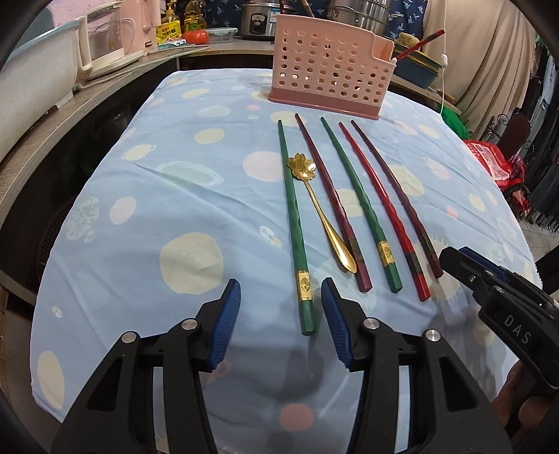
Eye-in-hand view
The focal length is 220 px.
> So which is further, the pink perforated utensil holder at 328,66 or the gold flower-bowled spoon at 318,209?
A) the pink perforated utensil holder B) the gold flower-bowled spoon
A)
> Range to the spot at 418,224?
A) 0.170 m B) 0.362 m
A)
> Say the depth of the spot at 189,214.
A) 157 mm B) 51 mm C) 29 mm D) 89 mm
A)
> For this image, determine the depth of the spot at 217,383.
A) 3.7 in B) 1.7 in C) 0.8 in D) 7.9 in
A)
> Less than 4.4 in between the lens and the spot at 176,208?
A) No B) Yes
A)
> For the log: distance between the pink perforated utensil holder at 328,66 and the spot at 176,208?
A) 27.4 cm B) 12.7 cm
A)
